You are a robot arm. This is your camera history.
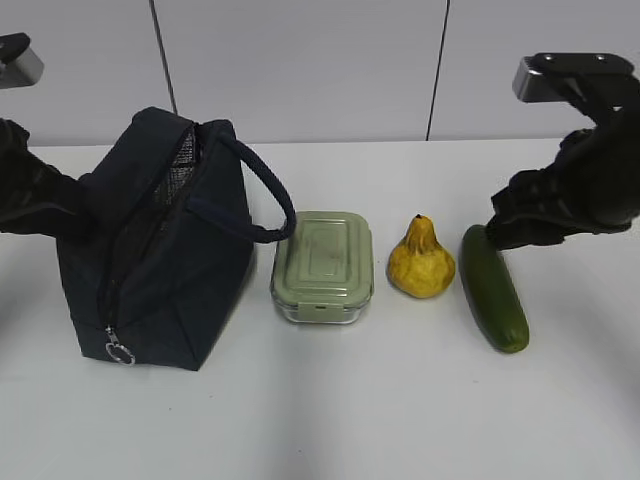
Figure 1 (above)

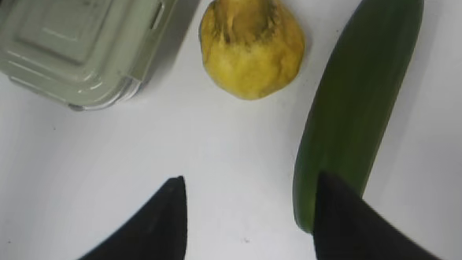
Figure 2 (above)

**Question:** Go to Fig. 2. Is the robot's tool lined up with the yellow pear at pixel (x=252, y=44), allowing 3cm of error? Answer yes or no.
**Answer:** yes

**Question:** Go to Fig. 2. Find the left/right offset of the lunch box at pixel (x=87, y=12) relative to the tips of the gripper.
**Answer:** 10.1cm to the left

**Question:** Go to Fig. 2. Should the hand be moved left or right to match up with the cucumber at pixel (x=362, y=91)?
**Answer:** right

